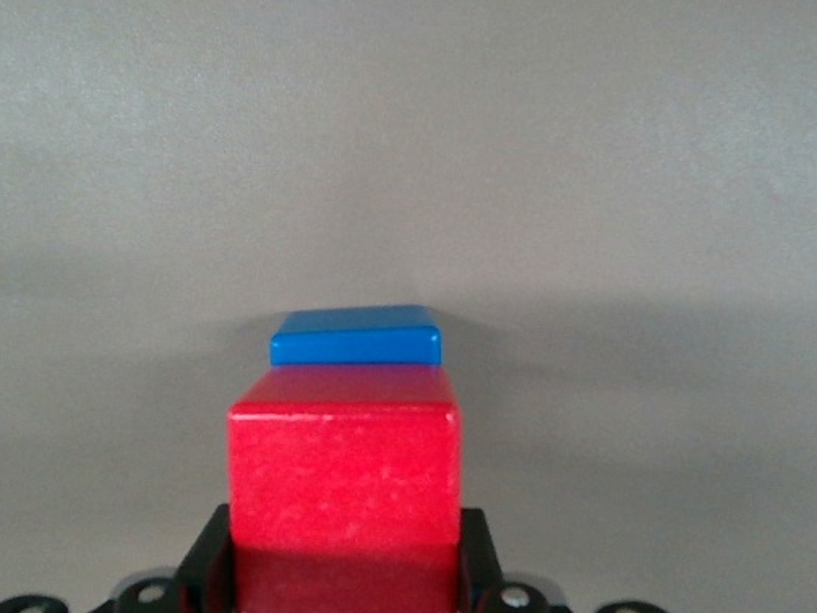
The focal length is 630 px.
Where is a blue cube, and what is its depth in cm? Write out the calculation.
Position in the image: (357, 338)
Edge pixels: (272, 337), (441, 335)
Span in the image = √((441 − 272)² + (337 − 335)²) = 169 px
Real span ≈ 4.9 cm
Distance = focal length × real span ÷ span in the image = 630 × 4.9 ÷ 169 = 18.3 cm
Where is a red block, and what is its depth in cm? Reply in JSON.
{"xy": [346, 475], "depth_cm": 13.7}
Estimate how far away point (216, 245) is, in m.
0.222
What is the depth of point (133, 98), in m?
0.214
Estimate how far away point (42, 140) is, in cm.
21.5
